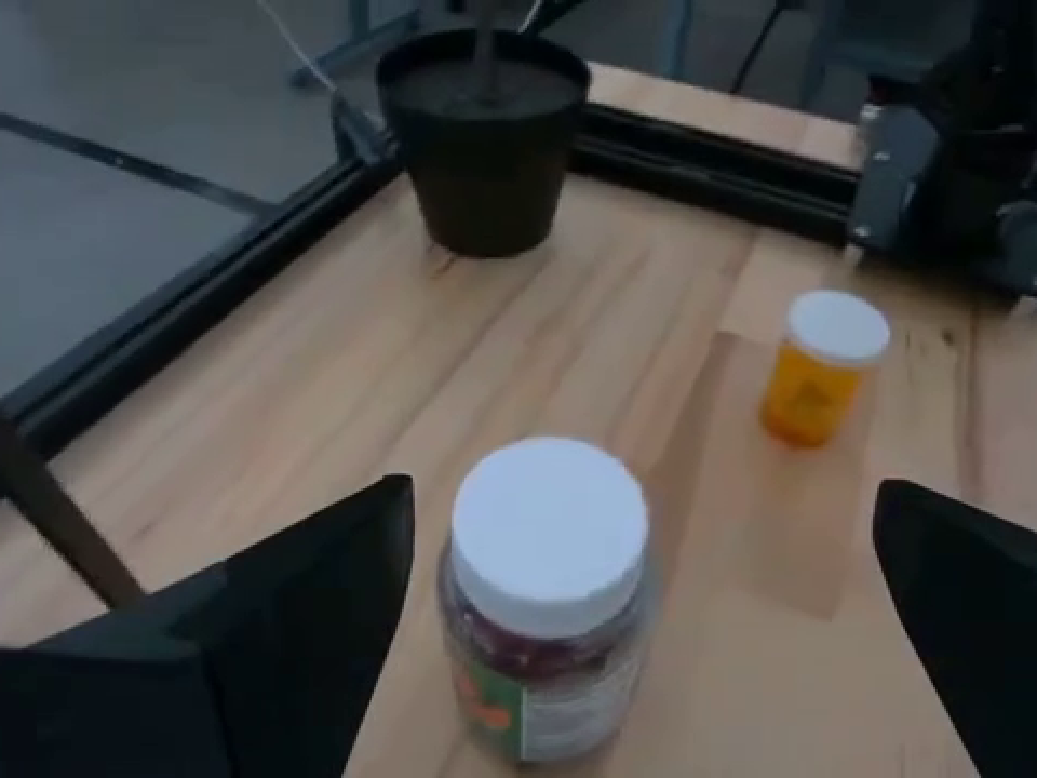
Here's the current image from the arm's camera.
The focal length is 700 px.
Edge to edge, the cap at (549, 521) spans 48mm.
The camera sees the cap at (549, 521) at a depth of 174mm.
